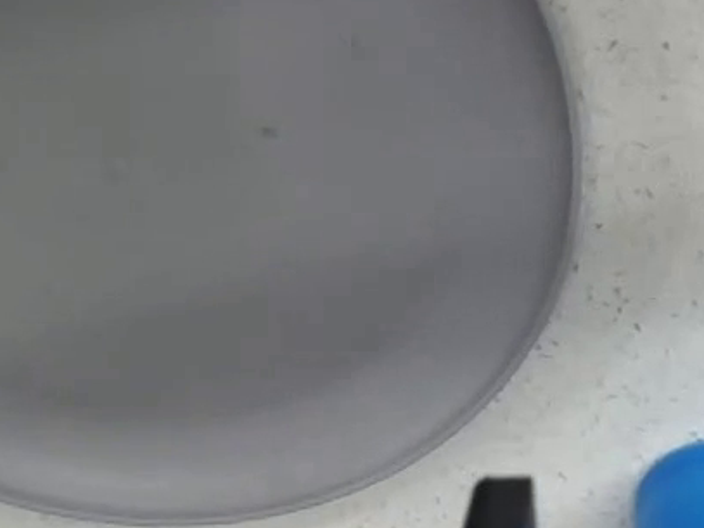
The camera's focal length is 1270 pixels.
The estimated depth of pixel x=12, y=404 from the camera is 0.438 m.
Checking pixel x=450, y=442 against pixel x=393, y=127, the farther from the camera turns out to be pixel x=450, y=442.
Pixel x=12, y=404 lies at a distance from pixel x=4, y=397 of about 0.003 m.
The depth of pixel x=604, y=208 is 0.385 m.
The actual distance between pixel x=132, y=289 and pixel x=604, y=208 is close to 0.147 m.
